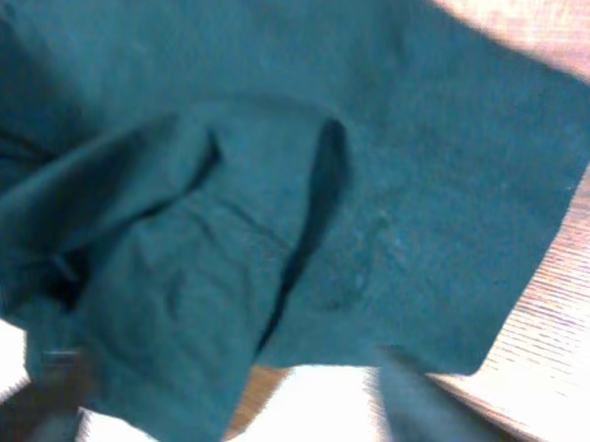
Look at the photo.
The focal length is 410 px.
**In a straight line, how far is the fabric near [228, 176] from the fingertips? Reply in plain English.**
The distance separating the fabric near [228, 176] from the fingertips is 13.3 centimeters.

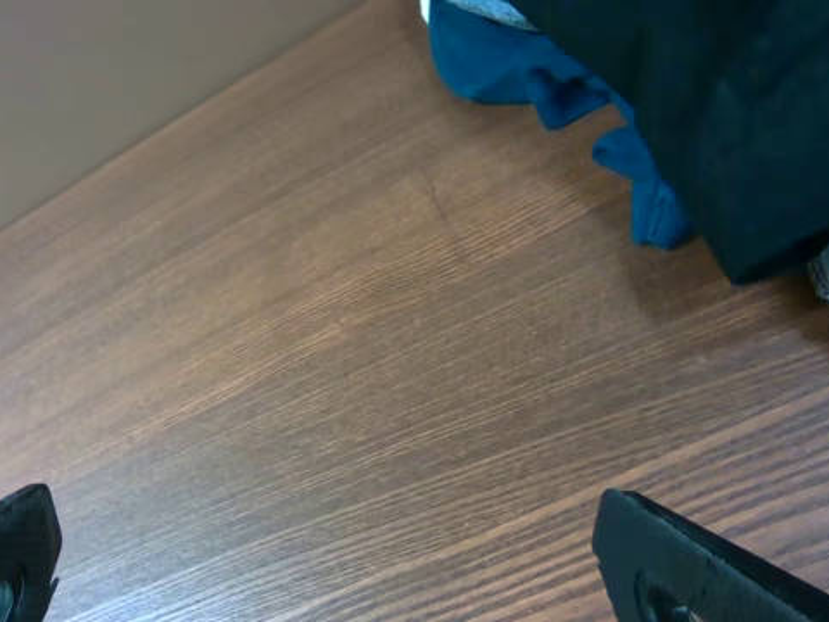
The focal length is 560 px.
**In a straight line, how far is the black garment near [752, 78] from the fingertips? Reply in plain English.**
The distance separating the black garment from the fingertips is 20.7 centimeters.

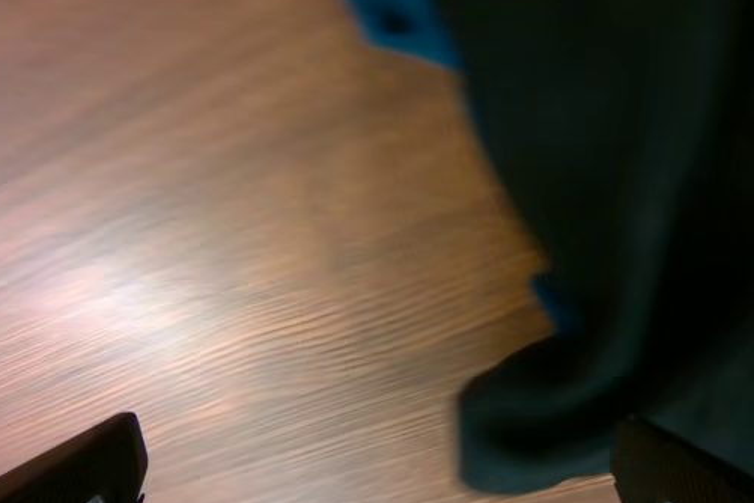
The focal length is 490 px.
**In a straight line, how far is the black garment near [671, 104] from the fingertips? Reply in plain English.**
The distance separating the black garment from the fingertips is 18.0 centimeters.

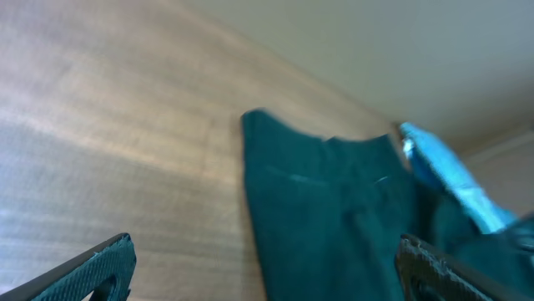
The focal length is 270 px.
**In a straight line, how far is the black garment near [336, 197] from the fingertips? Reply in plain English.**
The distance separating the black garment near [336, 197] from the fingertips is 32.2 centimeters.

